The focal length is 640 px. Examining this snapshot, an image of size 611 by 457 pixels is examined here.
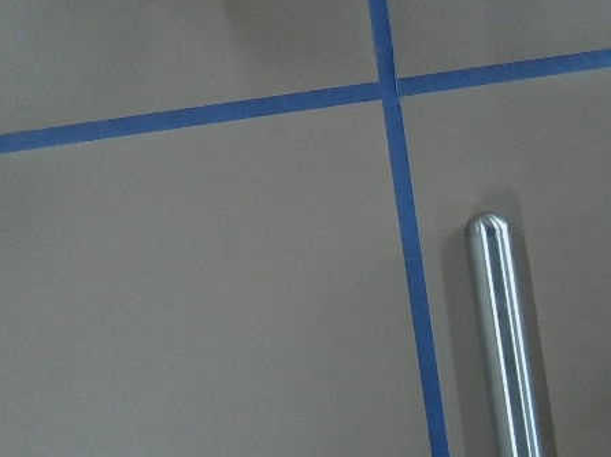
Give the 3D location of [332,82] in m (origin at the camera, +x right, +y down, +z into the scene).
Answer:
(0.014, -0.078, 0.341)

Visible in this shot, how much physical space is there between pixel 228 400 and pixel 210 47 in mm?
190

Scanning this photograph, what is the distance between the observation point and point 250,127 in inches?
13.49

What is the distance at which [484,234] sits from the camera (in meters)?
0.33

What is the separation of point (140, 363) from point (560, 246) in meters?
0.24

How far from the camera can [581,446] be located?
0.35 m

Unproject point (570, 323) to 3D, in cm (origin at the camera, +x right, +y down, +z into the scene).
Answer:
(14.6, 5.3, 34.5)

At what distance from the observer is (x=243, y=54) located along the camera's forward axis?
341mm

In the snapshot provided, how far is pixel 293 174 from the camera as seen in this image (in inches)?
13.52

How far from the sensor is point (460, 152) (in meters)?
0.34

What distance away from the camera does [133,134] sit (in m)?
0.34

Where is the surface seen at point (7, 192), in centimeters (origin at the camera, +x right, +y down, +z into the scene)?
(-15.8, -1.9, 34.6)

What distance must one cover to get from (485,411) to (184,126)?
0.23 meters

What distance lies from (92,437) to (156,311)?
0.254ft

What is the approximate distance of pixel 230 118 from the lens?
1.124 ft

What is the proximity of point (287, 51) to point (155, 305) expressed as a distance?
0.504 feet

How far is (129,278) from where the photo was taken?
348 mm

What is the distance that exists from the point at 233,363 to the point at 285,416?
0.04 meters
